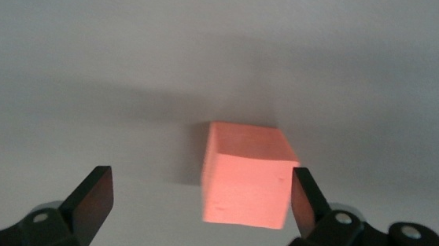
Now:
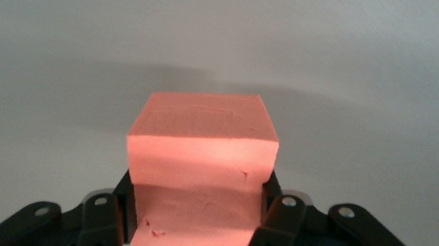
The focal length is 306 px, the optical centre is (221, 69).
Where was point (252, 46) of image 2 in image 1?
[205, 23]
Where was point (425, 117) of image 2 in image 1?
[369, 84]
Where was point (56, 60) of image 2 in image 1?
[5, 45]
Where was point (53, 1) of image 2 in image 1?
out of view
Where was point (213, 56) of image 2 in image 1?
[168, 34]
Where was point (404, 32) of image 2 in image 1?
[346, 4]
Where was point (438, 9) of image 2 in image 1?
out of view
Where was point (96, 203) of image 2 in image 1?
on the gripper
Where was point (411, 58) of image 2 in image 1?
[353, 29]
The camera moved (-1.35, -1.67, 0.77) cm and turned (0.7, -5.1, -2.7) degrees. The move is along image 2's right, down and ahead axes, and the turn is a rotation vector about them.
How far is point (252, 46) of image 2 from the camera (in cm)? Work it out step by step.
Match in image 1: (205, 23)
Lens distortion: small
Without the rotation = (205, 23) rotated by (-0.7, 5.1, 2.7) degrees = (234, 27)
Disparity in y = 27 - 46 = -19 px
Pixels from centre = 27 - 69 = -42 px
Depth = (focal length * move down - pixels from centre * move ahead) / disparity = (306 * (-1.67) - (-42) * 0.77) / (-19) = (-511.02 - (-32.34)) / (-19) = -478.68 / (-19) = 25.2 cm
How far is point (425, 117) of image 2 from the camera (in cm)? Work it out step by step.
Match in image 1: (369, 84)
Lens distortion: small
Without the rotation = (369, 84) rotated by (-0.7, 5.1, 2.7) degrees = (403, 97)
Disparity in x = 403 - 425 = -22 px
Pixels from centre = 403 - 221 = 182 px
Depth = (focal length * move right - pixels from centre * move ahead) / disparity = (306 * (-1.35) - 182 * 0.77) / (-22) = (-413.1 - 140.14) / (-22) = -553.24 / (-22) = 25.1 cm
